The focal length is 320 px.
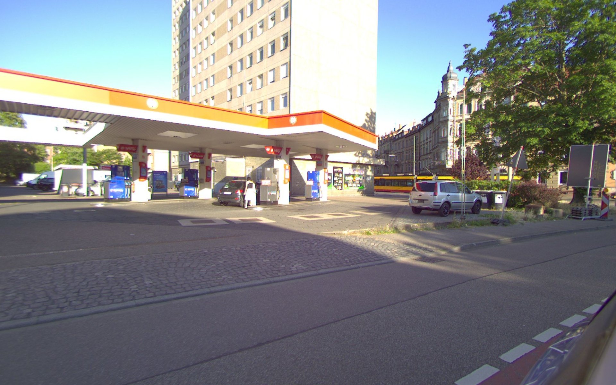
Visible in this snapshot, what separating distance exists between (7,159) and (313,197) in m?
91.0

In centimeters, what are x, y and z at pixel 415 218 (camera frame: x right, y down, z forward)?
(444, 113, 1262)

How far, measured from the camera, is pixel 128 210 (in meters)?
13.8

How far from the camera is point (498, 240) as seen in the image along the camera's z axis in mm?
9196

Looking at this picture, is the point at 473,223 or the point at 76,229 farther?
the point at 473,223

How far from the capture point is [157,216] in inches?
485

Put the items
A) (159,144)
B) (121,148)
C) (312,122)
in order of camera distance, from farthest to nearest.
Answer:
(159,144) > (121,148) > (312,122)

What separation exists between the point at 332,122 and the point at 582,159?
1266cm

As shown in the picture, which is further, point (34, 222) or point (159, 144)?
point (159, 144)

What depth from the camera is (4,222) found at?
386 inches

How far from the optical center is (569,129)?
20.3 meters

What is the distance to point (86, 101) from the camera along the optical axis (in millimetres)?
11036

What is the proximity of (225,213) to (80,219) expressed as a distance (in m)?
5.11

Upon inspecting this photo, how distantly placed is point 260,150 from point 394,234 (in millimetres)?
16656

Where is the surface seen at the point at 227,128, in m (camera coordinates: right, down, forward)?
(-3.48, -2.64, 14.48)

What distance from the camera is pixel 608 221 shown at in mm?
14780

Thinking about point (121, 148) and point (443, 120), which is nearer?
point (121, 148)

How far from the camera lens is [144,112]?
1221cm

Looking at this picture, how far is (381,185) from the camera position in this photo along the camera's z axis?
63.3 meters

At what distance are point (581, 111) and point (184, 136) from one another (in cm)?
2264

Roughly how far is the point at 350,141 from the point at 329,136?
77.1 inches

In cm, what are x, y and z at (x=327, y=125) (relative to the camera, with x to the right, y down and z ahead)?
(109, -283, 1475)

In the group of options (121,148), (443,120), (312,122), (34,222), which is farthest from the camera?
(443,120)
